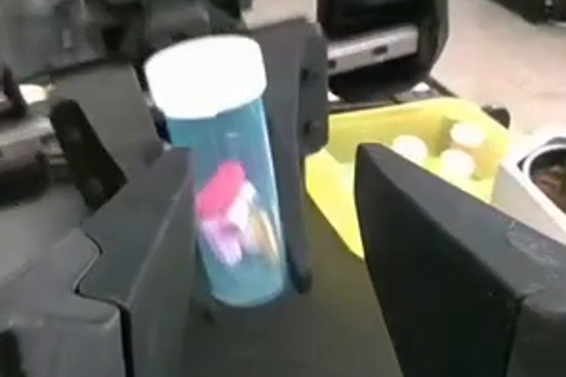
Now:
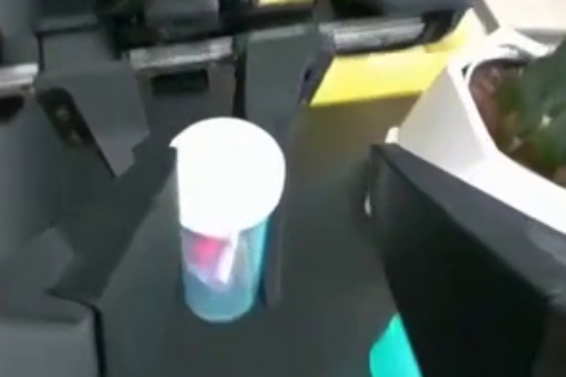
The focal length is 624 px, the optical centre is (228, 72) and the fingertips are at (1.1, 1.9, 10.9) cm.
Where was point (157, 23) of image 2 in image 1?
[154, 38]
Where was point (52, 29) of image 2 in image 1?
[64, 67]
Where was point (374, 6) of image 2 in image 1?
[363, 25]
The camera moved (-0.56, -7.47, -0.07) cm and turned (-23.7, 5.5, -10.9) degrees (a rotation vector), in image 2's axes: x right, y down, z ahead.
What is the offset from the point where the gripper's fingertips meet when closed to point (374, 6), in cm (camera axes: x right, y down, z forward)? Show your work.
Same point in image 1: (363, 25)
Lens distortion: small
With the camera's turn undone = (363, 25) rotated by (23.7, -5.5, 10.9) degrees = (346, -230)
Shift in y = -230 - 6 = -236 px
Pixels from centre = -230 - 72 = -302 px
Depth = (focal length * move down - pixels from centre * move ahead) / shift = (624 * (-7.47) - (-302) * (-0.07)) / (-236) = (-4661.28 - 21.14) / (-236) = -4682.42 / (-236) = 19.8 cm
Right of the camera = (x - centre x) * depth / focal length = (374 - 228) * 19.8 / 624 = 4.6 cm
Down from the camera = (y - centre y) * depth / focal length = (6 - 72) * 19.8 / 624 = -2.1 cm
Offset = (right, down, depth) - fingertips = (4.6, -2.1, 19.8) - (1.1, 1.9, 10.9) = (3.5, -4.0, 8.9) cm
Between the fingers? no
